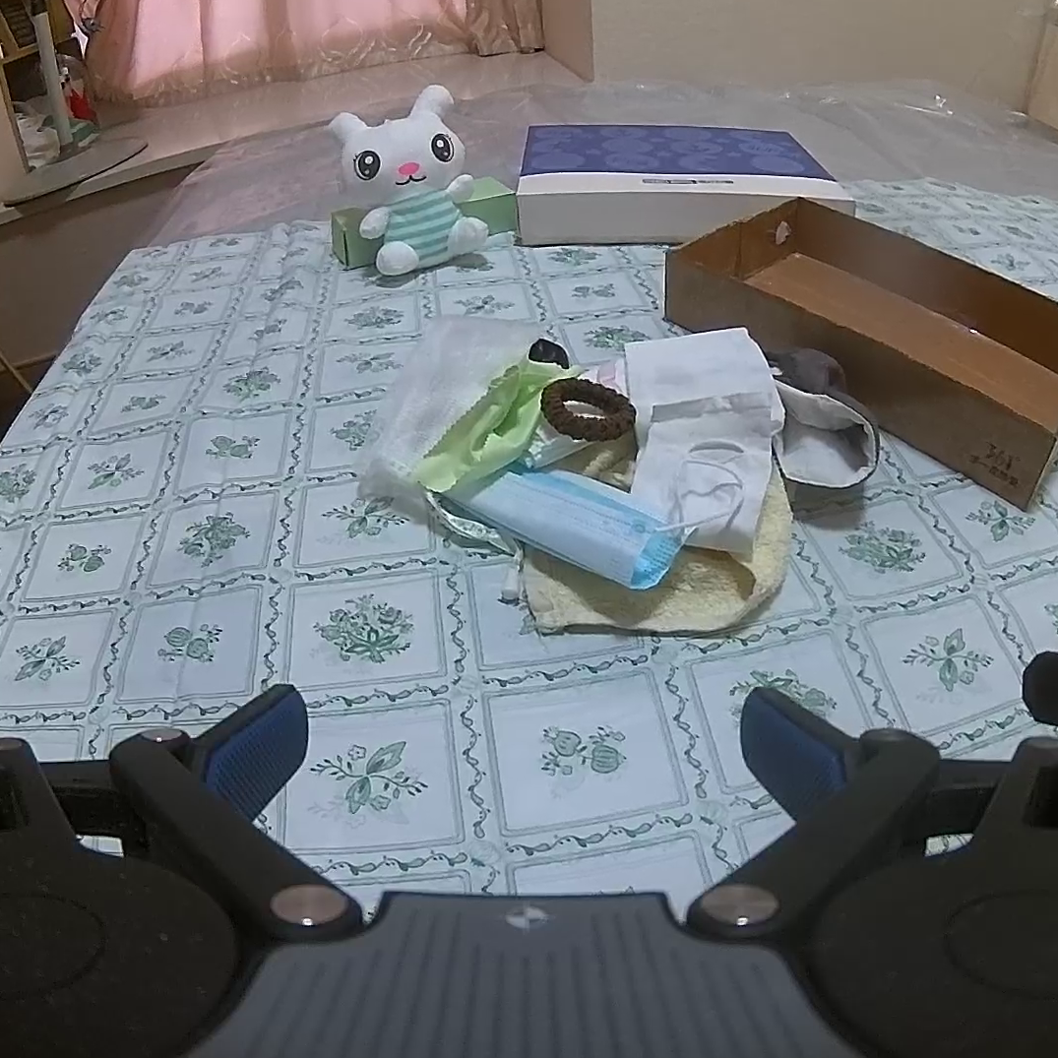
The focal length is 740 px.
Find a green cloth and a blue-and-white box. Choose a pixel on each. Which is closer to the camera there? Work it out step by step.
Green cloth: at (498, 426), depth ≈ 43.7 cm
Blue-and-white box: at (591, 182), depth ≈ 70.3 cm
Depths: 43.7 < 70.3
Closer: green cloth
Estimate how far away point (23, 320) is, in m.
1.44
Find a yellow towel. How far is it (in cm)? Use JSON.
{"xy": [712, 591], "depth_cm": 37.8}
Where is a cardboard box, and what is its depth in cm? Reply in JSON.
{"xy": [968, 364], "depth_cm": 53.0}
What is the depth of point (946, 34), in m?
1.28
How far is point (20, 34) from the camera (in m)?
1.23
